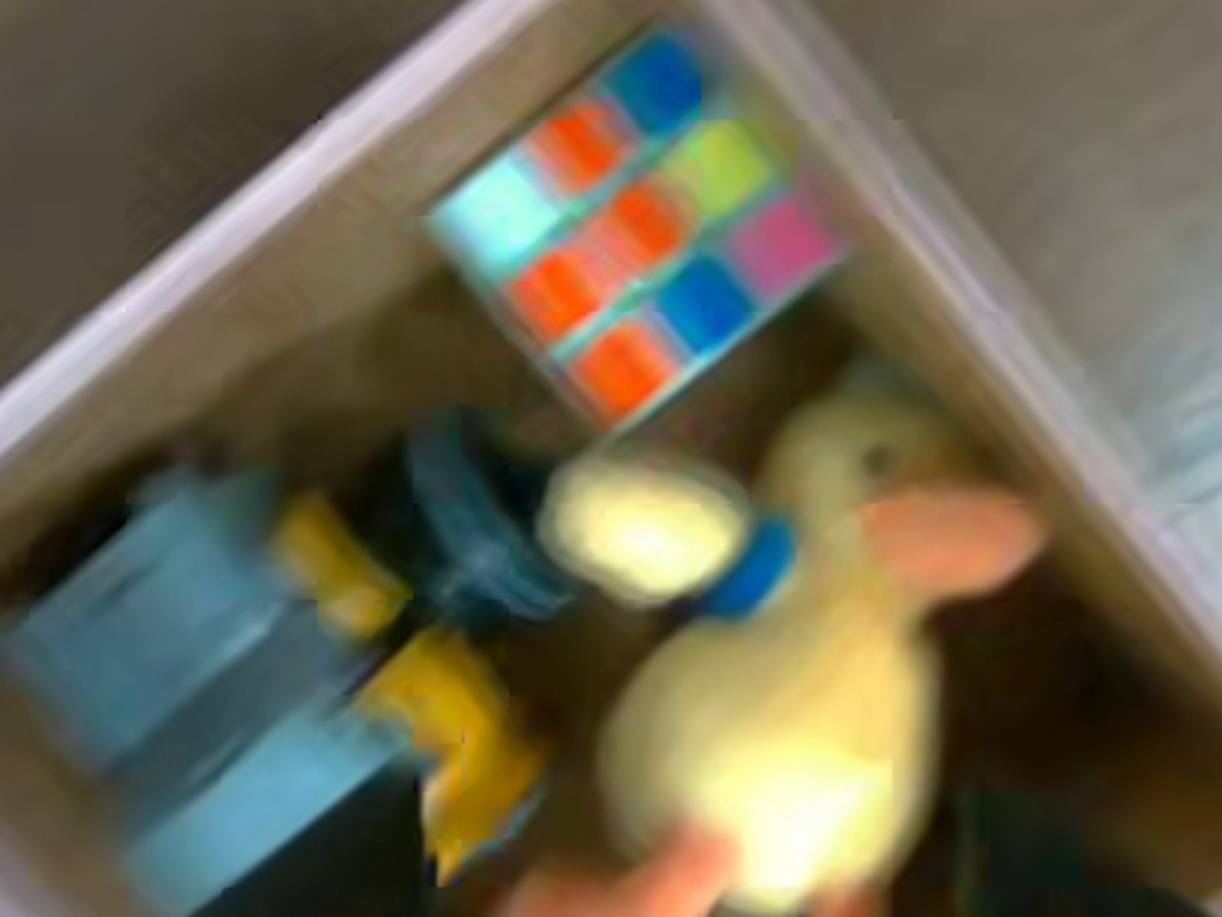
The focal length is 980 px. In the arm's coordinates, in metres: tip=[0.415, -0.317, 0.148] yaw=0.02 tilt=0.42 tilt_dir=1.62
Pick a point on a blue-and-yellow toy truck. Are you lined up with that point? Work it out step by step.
Blue-and-yellow toy truck: pixel (235, 690)
Where the gripper would land: (706, 621)
Offset right in the image: about -0.086 m
Offset up in the image: about -0.011 m
Image right, in the arm's axes = (cos(yaw), sin(yaw)) = (cos(0.02), sin(0.02)) = (1.000, 0.020)
Image up, in the arm's axes = (-sin(yaw), cos(yaw)) = (-0.020, 1.000)
Move = offset right * image right + offset up * image up = -0.086 * (1.000, 0.020) + (-0.011) * (-0.020, 1.000) = (-0.086, -0.013) m
Target = tip + move = (0.415, -0.317) + (-0.086, -0.013) = (0.329, -0.330) m
Length of the move = sqrt((-0.086)^2 + (-0.013)^2) = 0.087 m
Lined up (within 0.02 m)? 0.087 >= 0.02, so no
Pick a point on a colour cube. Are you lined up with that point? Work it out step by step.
Colour cube: pixel (636, 214)
Where the gripper would land: (706, 621)
Offset right in the image: about -0.013 m
Offset up in the image: about 0.078 m
Image right, in the arm's axes = (cos(yaw), sin(yaw)) = (cos(0.02), sin(0.02)) = (1.000, 0.020)
Image up, in the arm's axes = (-sin(yaw), cos(yaw)) = (-0.020, 1.000)
Move = offset right * image right + offset up * image up = -0.013 * (1.000, 0.020) + 0.078 * (-0.020, 1.000) = (-0.015, 0.078) m
Target = tip + move = (0.415, -0.317) + (-0.015, 0.078) = (0.400, -0.239) m
Length of the move = sqrt((-0.015)^2 + 0.078^2) = 0.079 m
Lined up (within 0.02 m)? 0.079 >= 0.02, so no
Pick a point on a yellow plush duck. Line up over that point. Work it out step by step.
Yellow plush duck: pixel (789, 675)
Where the gripper would land: (706, 621)
Offset right in the image: about 0.016 m
Offset up in the image: about -0.008 m
Image right, in the arm's axes = (cos(yaw), sin(yaw)) = (cos(0.02), sin(0.02)) = (1.000, 0.020)
Image up, in the arm's axes = (-sin(yaw), cos(yaw)) = (-0.020, 1.000)
Move = offset right * image right + offset up * image up = 0.016 * (1.000, 0.020) + (-0.008) * (-0.020, 1.000) = (0.016, -0.008) m
Target = tip + move = (0.415, -0.317) + (0.016, -0.008) = (0.431, -0.325) m
Length of the move = sqrt(0.016^2 + (-0.008)^2) = 0.018 m
Lined up already (within 0.02 m)? 0.018 < 0.02, so yes
